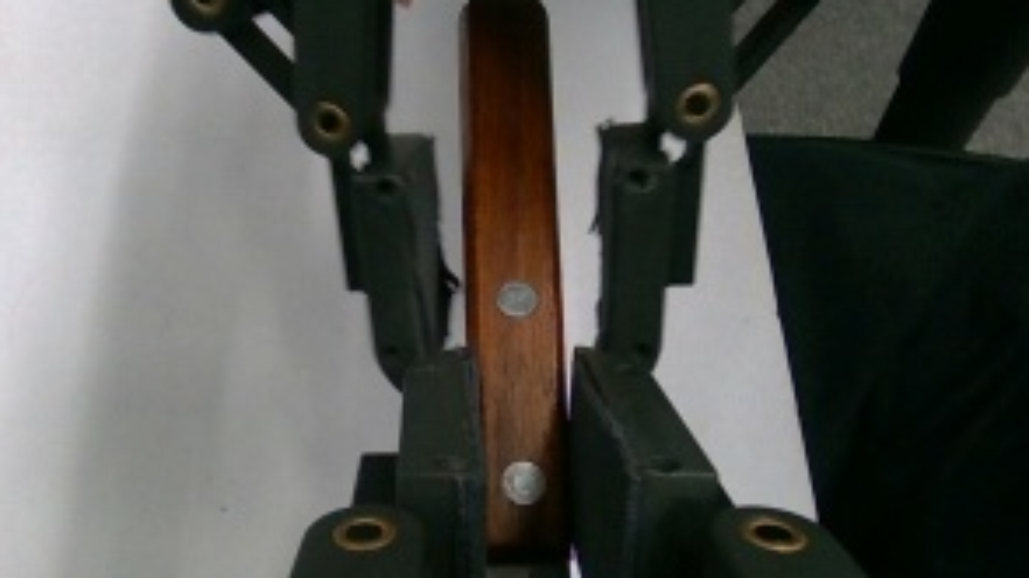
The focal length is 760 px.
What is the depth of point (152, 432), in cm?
17.7
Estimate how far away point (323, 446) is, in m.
0.175
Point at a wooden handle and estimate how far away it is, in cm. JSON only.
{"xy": [512, 296], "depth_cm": 9.9}
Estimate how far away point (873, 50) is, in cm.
100.5
